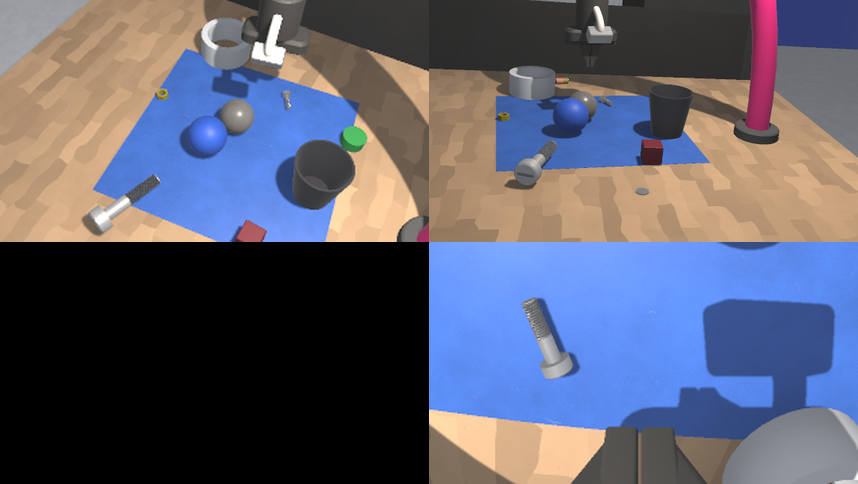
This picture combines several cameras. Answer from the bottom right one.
the bolt located at (553,359) camera distance:
165 mm.
closer to viewer pixel (524,426) vs pixel (728,257):
Pixel (728,257).
range to pixel (844,391):
187 mm.
